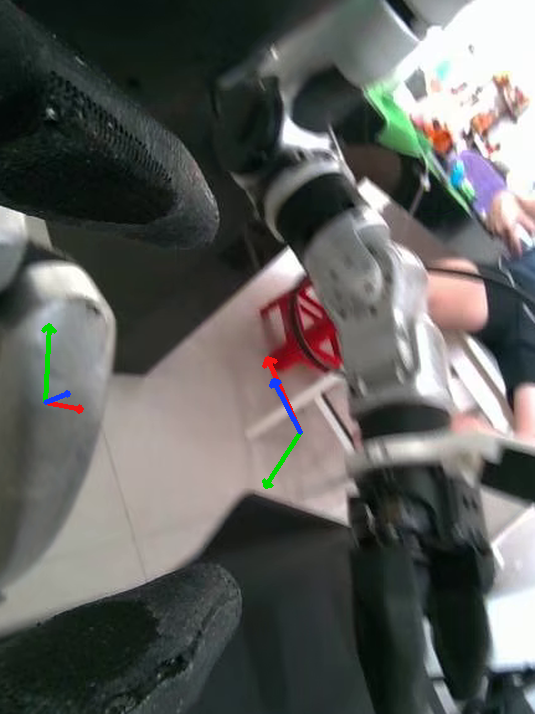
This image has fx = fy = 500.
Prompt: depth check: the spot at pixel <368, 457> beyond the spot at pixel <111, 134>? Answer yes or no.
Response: yes

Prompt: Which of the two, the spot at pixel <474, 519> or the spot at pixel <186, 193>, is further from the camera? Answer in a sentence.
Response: That's the spot at pixel <474, 519>.

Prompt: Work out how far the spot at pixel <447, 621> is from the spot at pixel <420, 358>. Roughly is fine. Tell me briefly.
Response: roughly 5 inches

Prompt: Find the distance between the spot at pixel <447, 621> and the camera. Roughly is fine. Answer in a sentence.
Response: I'd say 10 inches.

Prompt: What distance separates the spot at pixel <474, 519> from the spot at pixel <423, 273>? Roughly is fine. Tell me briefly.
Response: ~5 inches

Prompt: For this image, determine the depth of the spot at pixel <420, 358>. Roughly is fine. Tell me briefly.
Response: 10 inches or so.

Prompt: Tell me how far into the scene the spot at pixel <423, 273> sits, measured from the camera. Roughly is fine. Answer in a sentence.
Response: I'd say 11 inches.

